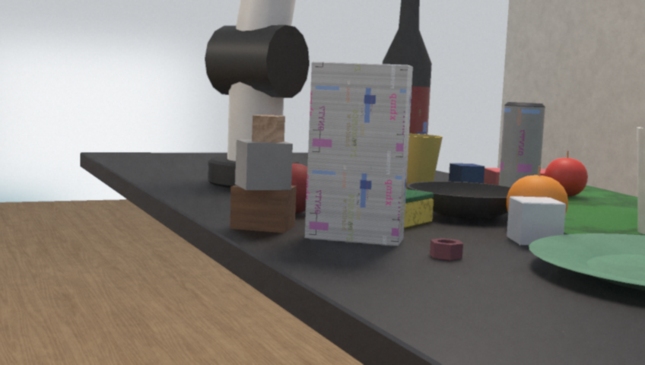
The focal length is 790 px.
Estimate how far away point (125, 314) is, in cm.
269.0
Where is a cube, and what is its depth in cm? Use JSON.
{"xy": [535, 219], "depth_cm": 76.0}
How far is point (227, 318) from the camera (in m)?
2.695
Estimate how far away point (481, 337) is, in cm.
47.1
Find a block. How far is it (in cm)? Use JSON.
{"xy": [262, 209], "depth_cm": 77.9}
